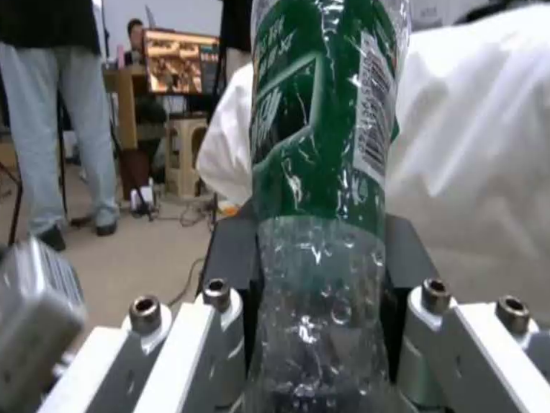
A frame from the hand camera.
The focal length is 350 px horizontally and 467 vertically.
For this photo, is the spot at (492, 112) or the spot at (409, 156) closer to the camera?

the spot at (492, 112)

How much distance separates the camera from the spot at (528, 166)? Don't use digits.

twenty-five centimetres

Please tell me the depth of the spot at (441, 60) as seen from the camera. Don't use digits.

thirty-one centimetres

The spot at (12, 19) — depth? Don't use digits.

one hundred forty-four centimetres

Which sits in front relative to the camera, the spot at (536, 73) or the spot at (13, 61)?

the spot at (536, 73)

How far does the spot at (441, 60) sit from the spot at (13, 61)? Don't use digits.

one hundred seventy-three centimetres

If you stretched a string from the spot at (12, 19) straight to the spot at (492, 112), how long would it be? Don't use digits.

one hundred seventy-eight centimetres

